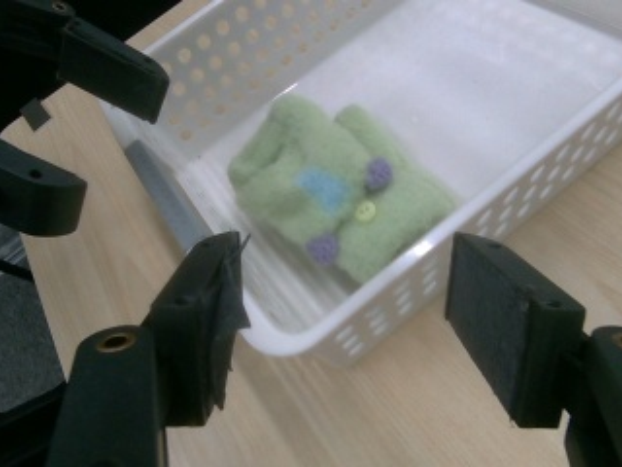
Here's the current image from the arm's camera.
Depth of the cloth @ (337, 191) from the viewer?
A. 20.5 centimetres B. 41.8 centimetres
A
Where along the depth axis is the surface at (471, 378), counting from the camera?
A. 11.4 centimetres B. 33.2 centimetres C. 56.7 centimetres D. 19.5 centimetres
D
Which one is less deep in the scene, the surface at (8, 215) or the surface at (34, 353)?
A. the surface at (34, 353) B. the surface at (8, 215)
B
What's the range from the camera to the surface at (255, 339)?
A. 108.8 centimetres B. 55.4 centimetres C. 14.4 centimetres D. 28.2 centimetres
C
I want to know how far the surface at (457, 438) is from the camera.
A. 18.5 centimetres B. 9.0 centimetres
A
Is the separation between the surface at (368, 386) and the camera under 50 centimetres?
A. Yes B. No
A
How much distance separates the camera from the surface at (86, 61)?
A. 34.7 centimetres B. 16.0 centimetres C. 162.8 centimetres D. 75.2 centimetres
B
